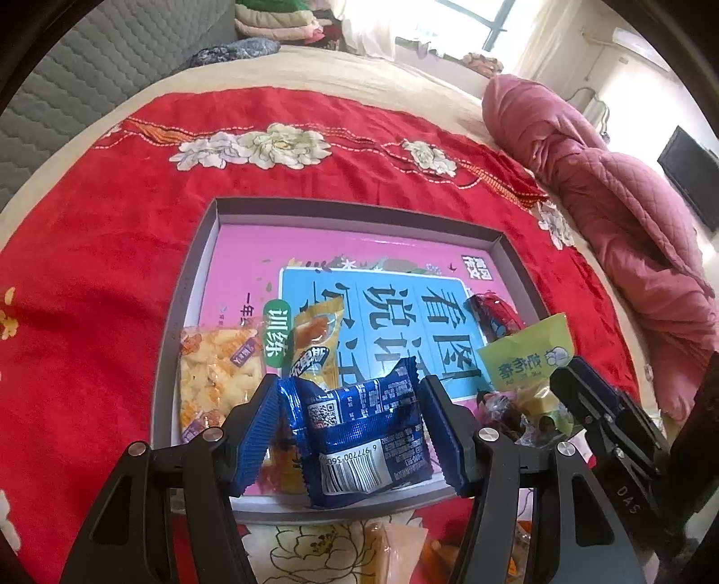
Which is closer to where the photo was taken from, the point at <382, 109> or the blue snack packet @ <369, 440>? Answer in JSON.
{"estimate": "blue snack packet @ <369, 440>"}
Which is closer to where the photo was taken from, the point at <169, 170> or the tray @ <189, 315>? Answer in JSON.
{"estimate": "tray @ <189, 315>"}
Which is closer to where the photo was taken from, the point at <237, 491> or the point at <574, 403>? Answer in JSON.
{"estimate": "point at <237, 491>"}
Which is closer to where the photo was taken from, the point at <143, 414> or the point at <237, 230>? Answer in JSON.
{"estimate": "point at <143, 414>"}
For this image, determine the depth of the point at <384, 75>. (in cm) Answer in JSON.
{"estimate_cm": 79.4}
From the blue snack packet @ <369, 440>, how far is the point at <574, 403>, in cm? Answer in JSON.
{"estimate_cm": 12.4}
